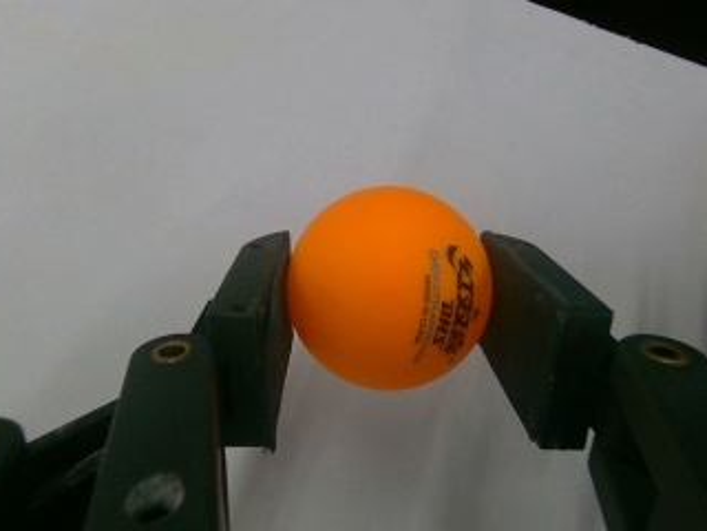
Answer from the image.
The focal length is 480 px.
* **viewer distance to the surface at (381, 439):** 13.9 centimeters
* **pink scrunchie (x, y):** pink scrunchie not visible
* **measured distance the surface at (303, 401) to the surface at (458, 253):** 7.7 centimeters
